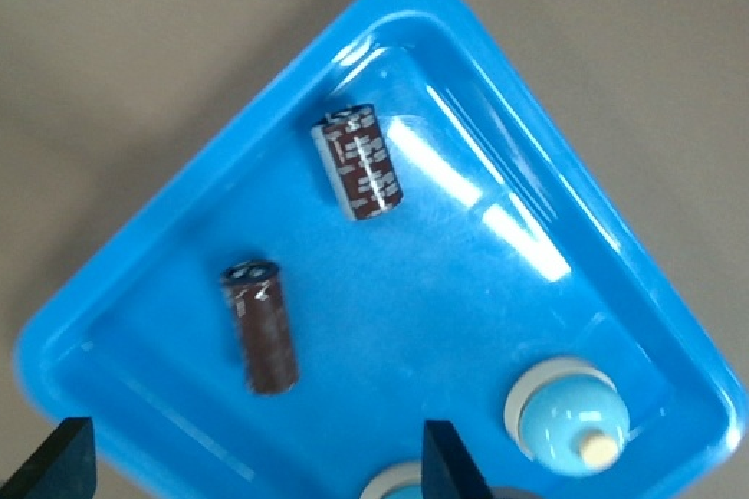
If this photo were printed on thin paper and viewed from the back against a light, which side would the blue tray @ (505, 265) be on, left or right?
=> left
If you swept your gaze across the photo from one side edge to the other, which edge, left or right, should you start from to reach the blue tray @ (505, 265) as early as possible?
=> right
